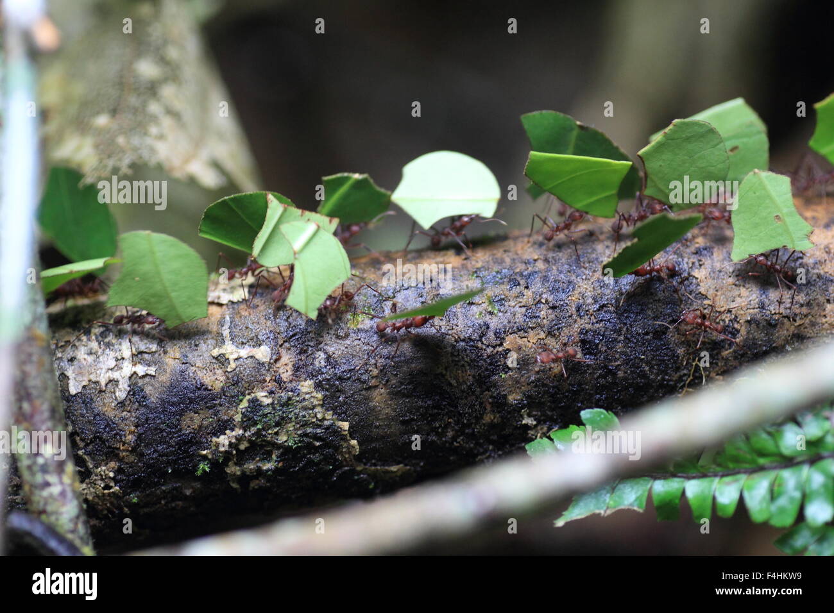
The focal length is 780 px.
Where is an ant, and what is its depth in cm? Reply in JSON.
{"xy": [451, 231], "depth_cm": 10.4}
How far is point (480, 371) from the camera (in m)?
0.091
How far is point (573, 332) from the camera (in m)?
0.091
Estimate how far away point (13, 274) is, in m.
0.080
